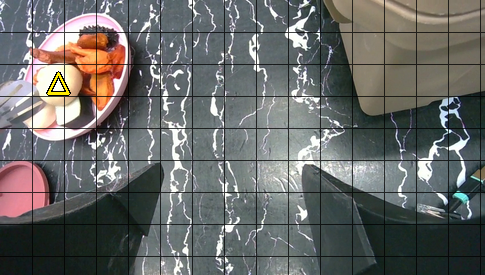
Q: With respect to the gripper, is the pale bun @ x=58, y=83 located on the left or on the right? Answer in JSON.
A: {"answer": "left"}
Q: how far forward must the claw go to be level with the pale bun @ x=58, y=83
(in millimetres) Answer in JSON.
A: {"answer_mm": 178}
